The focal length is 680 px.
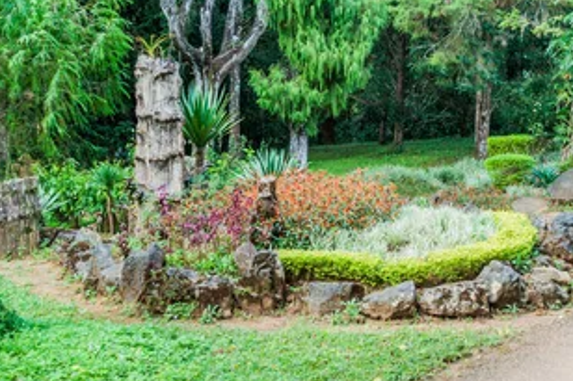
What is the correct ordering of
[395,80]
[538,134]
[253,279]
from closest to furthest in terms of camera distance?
[253,279]
[538,134]
[395,80]

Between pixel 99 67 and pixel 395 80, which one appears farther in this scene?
pixel 395 80

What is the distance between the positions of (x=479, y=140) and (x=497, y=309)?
34.7 feet

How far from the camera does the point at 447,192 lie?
9819mm

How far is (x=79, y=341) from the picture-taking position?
4775mm

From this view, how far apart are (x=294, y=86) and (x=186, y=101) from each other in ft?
14.1

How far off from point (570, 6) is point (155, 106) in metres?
9.79

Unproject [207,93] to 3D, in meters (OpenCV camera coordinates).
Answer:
(-0.95, -1.19, 8.43)

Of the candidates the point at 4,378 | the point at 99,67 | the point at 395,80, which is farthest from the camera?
the point at 395,80

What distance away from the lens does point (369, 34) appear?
12.4 metres

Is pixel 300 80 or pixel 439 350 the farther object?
pixel 300 80

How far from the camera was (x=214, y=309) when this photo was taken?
5587 mm

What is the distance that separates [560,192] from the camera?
398 inches

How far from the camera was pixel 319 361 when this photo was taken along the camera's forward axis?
4353mm

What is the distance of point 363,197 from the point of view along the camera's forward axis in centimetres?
699

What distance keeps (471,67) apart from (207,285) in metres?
9.89

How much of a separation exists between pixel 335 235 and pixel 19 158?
13.1 ft

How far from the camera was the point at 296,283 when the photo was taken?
592cm

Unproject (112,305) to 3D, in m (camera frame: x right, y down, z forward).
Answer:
(-1.48, 1.00, 6.06)

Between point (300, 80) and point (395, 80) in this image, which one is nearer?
point (300, 80)

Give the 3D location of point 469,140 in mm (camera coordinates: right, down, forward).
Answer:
(5606, -1537, 20140)

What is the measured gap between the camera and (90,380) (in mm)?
4166

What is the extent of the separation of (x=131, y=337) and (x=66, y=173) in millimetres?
5206
